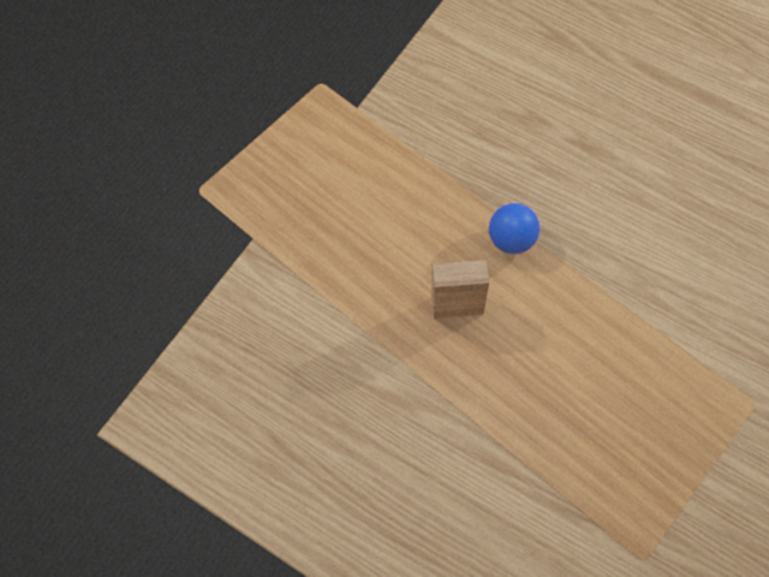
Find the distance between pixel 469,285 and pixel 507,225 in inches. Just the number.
3.9
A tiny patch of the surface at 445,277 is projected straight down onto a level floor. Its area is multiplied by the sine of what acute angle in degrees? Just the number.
90
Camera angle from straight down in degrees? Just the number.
24
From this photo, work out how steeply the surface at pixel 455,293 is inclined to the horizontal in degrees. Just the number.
90
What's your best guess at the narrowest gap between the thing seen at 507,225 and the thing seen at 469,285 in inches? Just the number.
1.9
